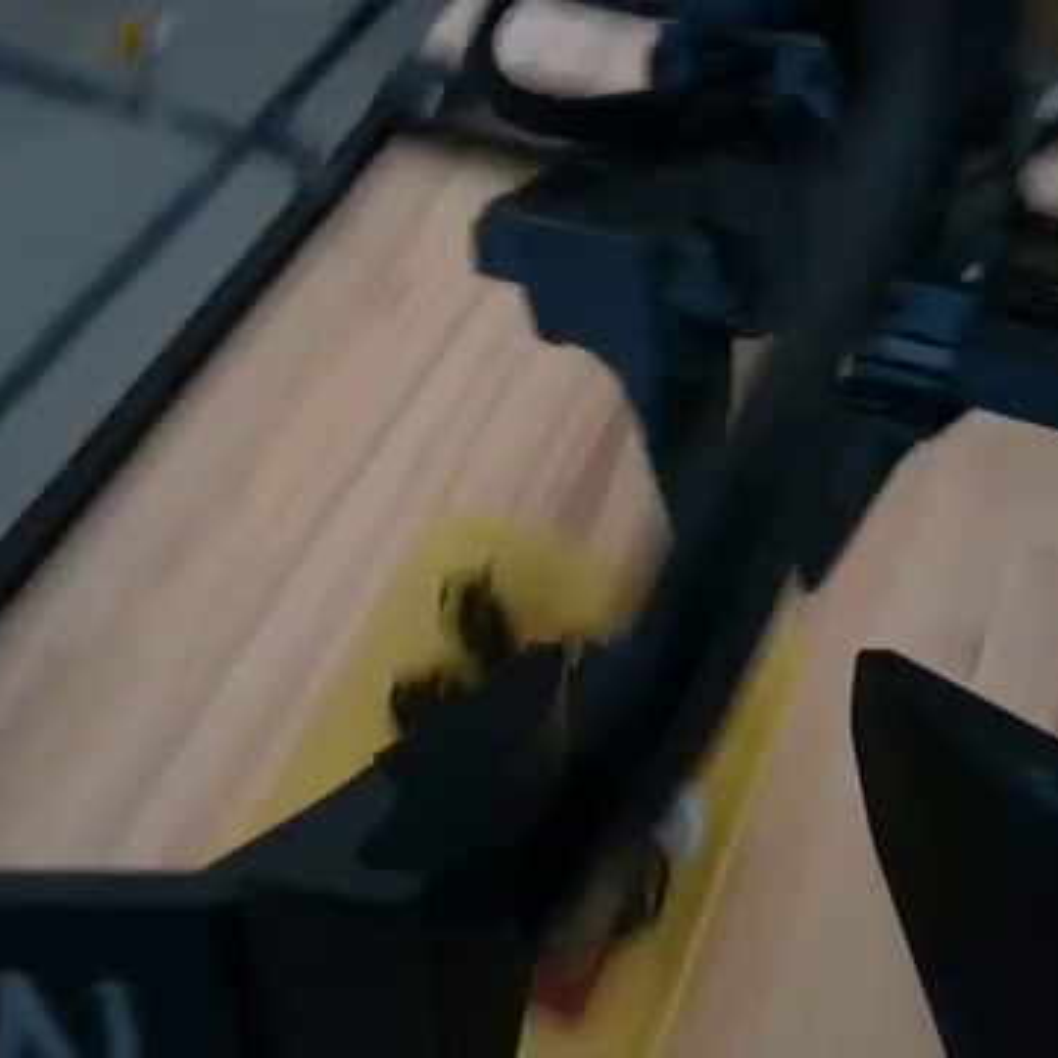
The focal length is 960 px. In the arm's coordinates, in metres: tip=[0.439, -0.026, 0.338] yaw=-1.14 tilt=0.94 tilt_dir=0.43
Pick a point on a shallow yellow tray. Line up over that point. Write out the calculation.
Shallow yellow tray: pixel (556, 586)
Going straight down, the gripper lands at: (666, 1042)
Offset right in the image ≈ -0.056 m
Offset up in the image ≈ 0.214 m
Image right, in the arm's axes = (cos(yaw), sin(yaw)) = (cos(-1.14), sin(-1.14)) = (0.418, -0.909)
Image up, in the arm's axes = (-sin(yaw), cos(yaw)) = (0.909, 0.418)
Move = offset right × image right + offset up × image up = -0.056 × (0.418, -0.909) + 0.214 × (0.909, 0.418) = (0.171, 0.140) m
Target = tip + move = (0.439, -0.026) + (0.171, 0.140) = (0.610, 0.114) m
Length of the move = √(0.171² + 0.140²) = 0.221 m
Lined up before the move (within 0.02 m)? 0.221 ≥ 0.02, so no
